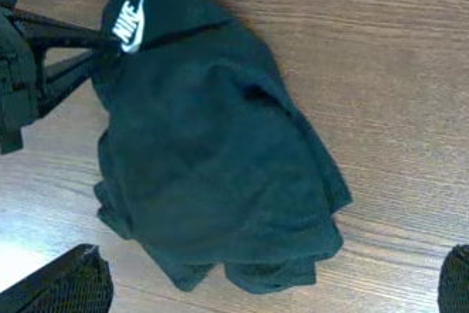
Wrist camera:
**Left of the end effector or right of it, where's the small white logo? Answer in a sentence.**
To bring the tool in line with the small white logo, nudge it left.

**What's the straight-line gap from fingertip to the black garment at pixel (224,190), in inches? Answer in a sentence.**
From the fingertips, the distance to the black garment comes to 9.3 inches.

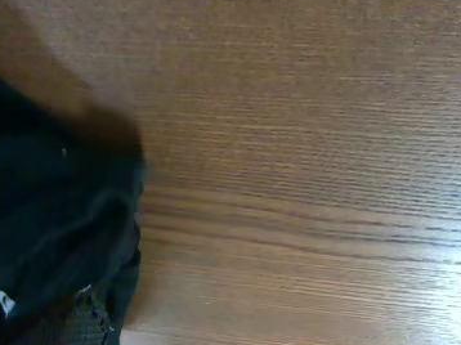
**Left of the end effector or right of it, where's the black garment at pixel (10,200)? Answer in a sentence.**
To bring the tool in line with the black garment, nudge it left.

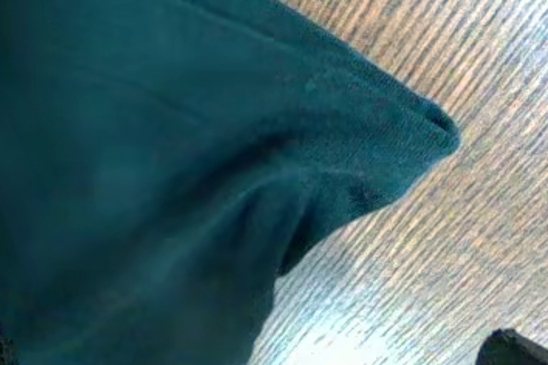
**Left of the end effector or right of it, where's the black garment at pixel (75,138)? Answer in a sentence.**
To bring the tool in line with the black garment, nudge it left.

